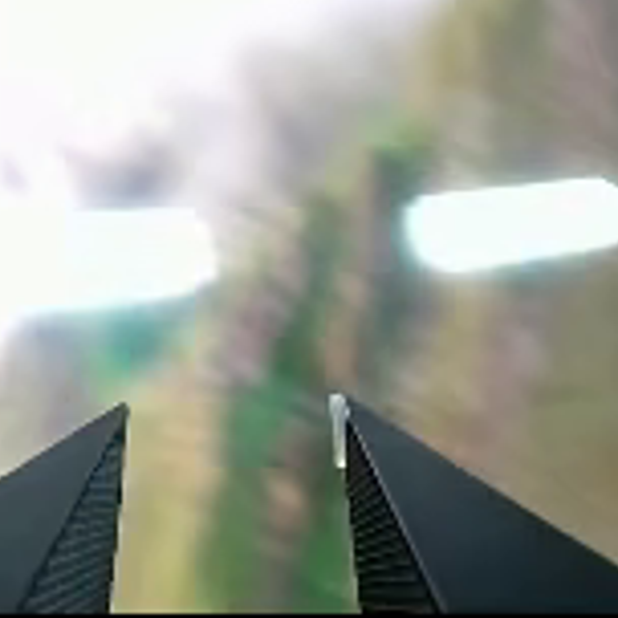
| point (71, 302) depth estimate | 415 mm |
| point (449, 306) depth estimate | 559 mm |
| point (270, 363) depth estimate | 476 mm |
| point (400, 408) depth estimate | 522 mm |
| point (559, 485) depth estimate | 588 mm |
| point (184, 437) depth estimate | 441 mm |
